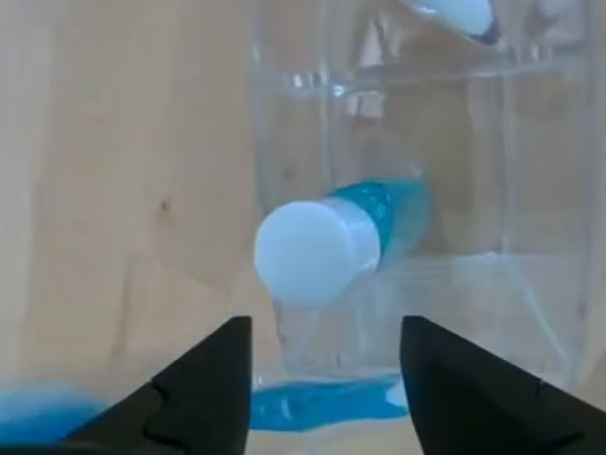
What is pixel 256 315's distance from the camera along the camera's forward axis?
0.699 ft

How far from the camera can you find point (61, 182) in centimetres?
21.2

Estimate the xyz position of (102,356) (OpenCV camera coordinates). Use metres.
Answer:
(-0.094, 0.060, 0.235)

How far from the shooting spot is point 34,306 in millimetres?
234

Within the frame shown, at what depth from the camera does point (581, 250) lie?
0.181 meters

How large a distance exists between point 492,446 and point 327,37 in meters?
0.142

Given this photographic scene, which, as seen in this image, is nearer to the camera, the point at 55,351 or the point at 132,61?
the point at 132,61

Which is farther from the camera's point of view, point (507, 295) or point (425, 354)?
point (507, 295)

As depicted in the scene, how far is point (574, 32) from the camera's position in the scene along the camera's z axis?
16.3 cm

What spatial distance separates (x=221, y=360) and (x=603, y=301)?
0.156 m

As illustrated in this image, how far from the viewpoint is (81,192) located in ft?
0.694

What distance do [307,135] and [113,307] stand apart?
0.116 metres

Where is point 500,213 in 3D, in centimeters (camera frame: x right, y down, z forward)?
(6.8, -0.5, 18.3)

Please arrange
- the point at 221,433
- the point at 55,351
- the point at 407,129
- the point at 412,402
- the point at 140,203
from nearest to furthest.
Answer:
the point at 221,433 < the point at 412,402 < the point at 407,129 < the point at 140,203 < the point at 55,351

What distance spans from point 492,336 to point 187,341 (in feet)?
0.408

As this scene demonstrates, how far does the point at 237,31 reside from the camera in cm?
18.1

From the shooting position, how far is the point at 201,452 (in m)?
0.065
